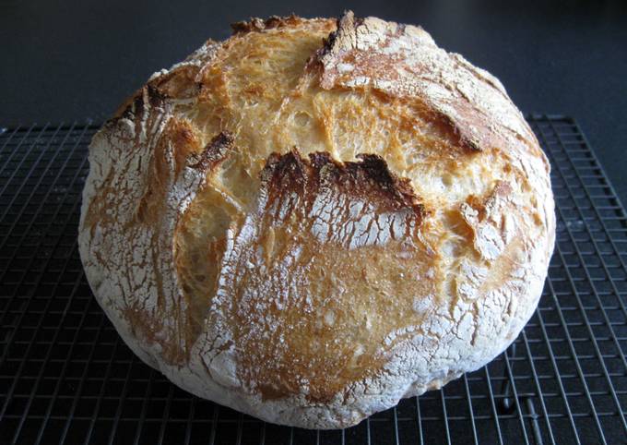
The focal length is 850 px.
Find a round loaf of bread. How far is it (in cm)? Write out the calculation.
Location: (319, 219)
Endpoints: (79, 234), (551, 204)
Size in pixels = √((551 - 79)² + (234 - 204)²) = 473 px
Actual size ≈ 21.0 cm
Distance from the camera = focal length · actual size / size in pixels = 850 · 21.0 / 473 = 37.7 cm
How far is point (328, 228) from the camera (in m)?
0.365
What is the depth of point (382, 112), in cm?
39.5
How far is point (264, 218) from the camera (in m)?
0.370
